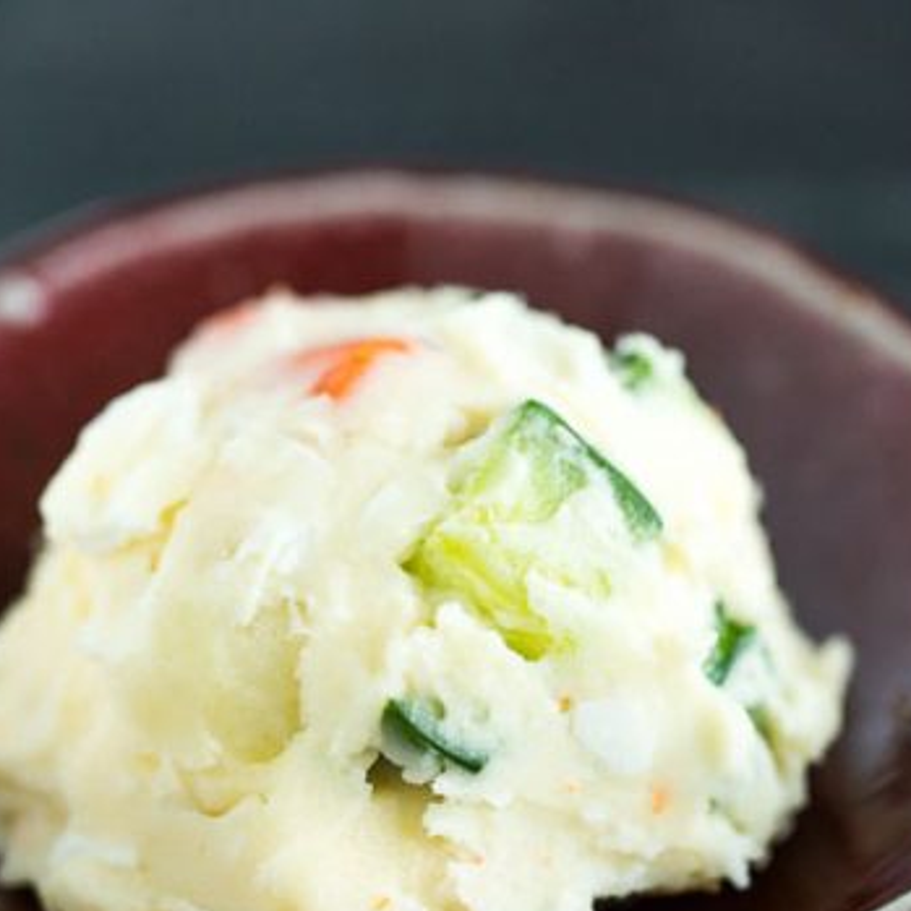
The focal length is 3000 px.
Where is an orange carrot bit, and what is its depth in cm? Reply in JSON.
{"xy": [348, 364], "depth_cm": 22.1}
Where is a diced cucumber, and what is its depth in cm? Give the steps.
Pixel: (507, 512)
Endpoints: (471, 606), (572, 429)
Size in the image = √((572 - 471)² + (606 - 429)²) = 204 px
True size ≈ 1.4 cm
Distance = focal length · true size / size in the image = 3000 · 1.4 / 204 = 20.6 cm
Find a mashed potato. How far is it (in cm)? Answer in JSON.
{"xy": [387, 651], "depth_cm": 20.6}
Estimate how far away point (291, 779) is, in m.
0.207
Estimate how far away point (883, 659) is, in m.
0.249
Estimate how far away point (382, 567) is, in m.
0.210
